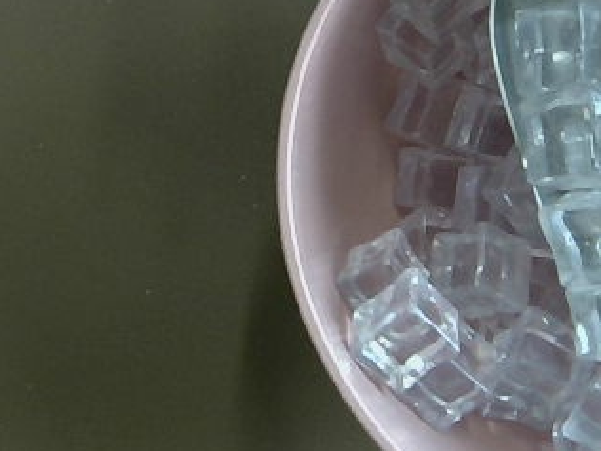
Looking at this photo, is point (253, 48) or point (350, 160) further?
point (253, 48)

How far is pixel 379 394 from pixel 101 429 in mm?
119

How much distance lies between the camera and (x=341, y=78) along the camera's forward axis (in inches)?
10.12

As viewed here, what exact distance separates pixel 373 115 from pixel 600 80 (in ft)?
0.27

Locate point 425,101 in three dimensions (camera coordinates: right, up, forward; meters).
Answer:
(0.040, 0.040, 0.286)

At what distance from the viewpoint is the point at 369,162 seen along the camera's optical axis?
0.30 meters

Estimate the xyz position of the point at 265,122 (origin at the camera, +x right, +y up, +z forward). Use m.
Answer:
(-0.013, 0.038, 0.321)

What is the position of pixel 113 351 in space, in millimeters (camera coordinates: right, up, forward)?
(-68, -45, 319)

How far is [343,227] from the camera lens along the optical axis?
0.917 ft

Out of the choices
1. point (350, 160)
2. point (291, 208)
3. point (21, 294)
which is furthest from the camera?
point (21, 294)

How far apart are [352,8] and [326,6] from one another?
2.1 centimetres

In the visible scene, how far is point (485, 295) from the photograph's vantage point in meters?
0.27

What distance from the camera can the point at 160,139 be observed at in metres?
0.32

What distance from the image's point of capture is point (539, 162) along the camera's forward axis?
0.775 ft

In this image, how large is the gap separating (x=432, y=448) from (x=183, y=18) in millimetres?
174

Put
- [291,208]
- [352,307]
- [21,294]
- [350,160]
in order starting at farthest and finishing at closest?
[21,294] > [350,160] > [352,307] > [291,208]

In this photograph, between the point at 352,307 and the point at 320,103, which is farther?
the point at 352,307

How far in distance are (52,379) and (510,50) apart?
0.20 metres

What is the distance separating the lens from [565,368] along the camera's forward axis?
0.26m

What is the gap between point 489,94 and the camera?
10.50 inches

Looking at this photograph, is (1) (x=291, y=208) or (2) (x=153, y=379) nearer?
(1) (x=291, y=208)

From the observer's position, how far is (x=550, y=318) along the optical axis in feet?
0.86

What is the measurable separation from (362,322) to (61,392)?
125 millimetres
